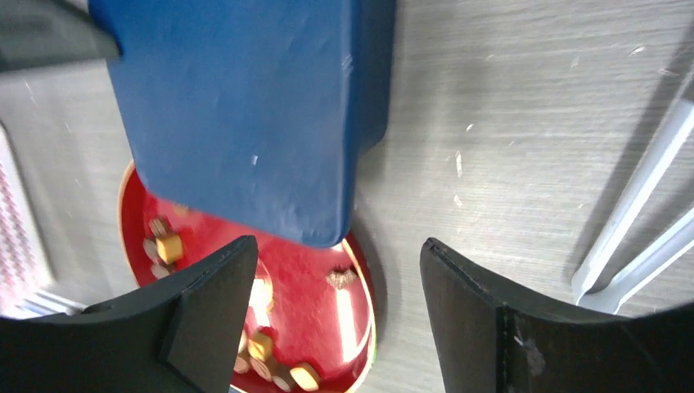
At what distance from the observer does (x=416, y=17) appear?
21.0 centimetres

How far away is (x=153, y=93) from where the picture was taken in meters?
0.235

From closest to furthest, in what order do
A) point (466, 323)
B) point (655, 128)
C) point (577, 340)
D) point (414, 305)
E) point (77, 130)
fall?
1. point (577, 340)
2. point (466, 323)
3. point (655, 128)
4. point (414, 305)
5. point (77, 130)

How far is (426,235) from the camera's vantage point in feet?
0.863

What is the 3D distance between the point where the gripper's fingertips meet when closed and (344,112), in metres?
0.073

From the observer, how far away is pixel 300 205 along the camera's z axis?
221 millimetres

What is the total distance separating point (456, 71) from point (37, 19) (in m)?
0.248

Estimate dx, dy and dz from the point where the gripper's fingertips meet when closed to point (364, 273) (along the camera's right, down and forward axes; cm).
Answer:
(2.0, 3.9, 13.0)

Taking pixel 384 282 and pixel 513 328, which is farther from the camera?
pixel 384 282

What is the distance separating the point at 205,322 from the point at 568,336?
0.277ft

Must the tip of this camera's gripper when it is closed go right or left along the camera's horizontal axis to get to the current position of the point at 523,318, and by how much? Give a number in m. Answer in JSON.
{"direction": "right", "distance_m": 0.037}

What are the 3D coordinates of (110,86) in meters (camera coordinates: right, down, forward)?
(-0.230, -0.113, 0.346)

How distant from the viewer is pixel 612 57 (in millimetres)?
179

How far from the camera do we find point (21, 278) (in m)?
0.526

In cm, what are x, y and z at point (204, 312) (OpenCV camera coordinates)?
(-3.7, 3.0, 9.4)

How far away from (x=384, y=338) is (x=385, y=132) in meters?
0.189

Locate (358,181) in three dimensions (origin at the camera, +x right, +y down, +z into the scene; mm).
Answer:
(12, -15, 270)

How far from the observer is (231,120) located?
21.8 centimetres

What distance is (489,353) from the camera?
7.9 centimetres

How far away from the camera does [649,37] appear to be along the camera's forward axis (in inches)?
6.73

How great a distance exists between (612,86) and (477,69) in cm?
6.9

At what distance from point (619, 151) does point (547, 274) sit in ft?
0.292

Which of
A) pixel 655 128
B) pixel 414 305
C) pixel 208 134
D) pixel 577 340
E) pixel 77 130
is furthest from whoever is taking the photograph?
pixel 77 130

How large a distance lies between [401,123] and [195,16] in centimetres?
13.9

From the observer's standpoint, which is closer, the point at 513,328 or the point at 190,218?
the point at 513,328

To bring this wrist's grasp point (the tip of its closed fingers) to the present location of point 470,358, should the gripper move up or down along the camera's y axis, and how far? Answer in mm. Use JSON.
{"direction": "down", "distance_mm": 23}

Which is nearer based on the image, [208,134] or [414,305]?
[208,134]
